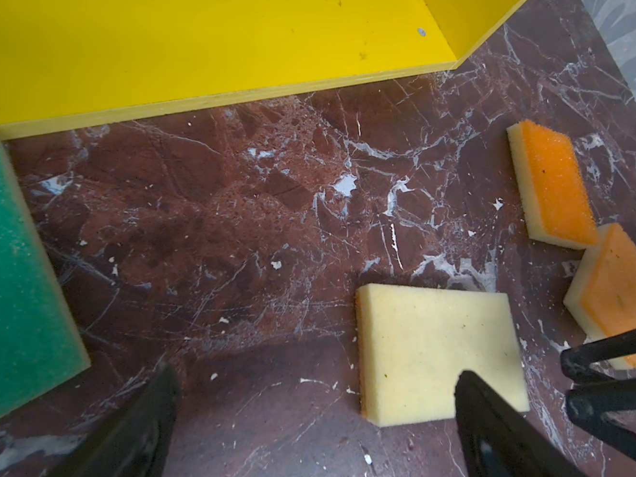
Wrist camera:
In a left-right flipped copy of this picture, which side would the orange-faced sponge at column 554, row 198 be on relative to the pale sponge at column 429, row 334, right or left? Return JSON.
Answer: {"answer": "left"}
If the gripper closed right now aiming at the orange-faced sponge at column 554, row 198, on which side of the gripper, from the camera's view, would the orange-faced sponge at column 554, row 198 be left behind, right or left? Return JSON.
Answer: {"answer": "right"}
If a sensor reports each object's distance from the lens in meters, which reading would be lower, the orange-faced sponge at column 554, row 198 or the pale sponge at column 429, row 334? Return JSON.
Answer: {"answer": "the pale sponge"}
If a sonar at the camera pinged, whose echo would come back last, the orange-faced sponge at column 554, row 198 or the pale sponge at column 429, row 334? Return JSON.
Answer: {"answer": "the orange-faced sponge"}
